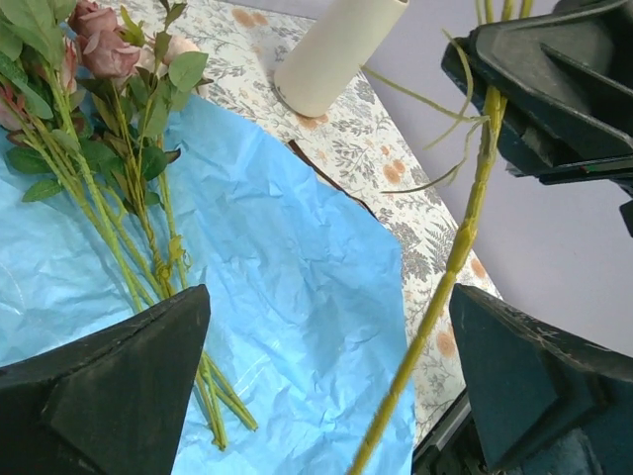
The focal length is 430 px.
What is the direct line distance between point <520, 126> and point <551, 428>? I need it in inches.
5.4 inches.

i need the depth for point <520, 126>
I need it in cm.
17.9 centimetres.

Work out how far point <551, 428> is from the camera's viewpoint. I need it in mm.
78 millimetres.

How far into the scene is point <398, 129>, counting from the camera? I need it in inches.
33.0 inches.

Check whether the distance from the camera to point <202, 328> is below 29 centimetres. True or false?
True.

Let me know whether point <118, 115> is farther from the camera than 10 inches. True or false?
True.

